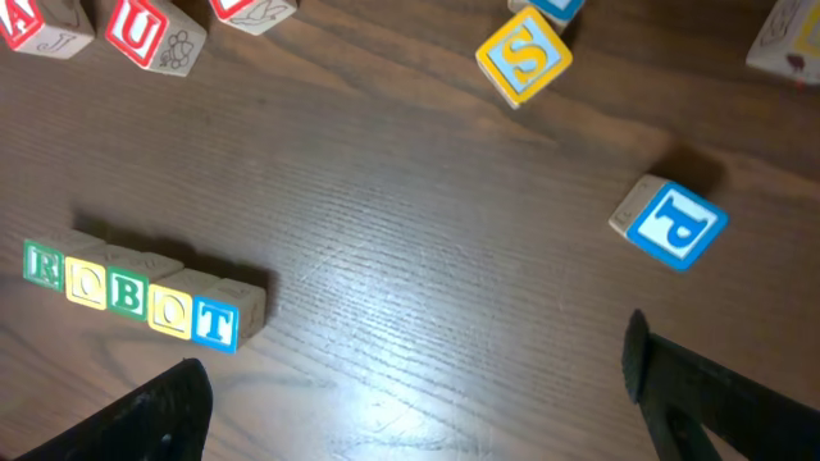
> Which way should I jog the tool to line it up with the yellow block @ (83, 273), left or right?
left
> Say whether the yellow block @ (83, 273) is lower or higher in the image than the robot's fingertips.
higher
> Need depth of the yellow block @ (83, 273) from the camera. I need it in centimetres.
25.1
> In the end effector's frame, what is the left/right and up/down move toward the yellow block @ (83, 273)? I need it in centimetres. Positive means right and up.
(-19.7, -5.8)
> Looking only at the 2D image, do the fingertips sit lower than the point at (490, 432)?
no
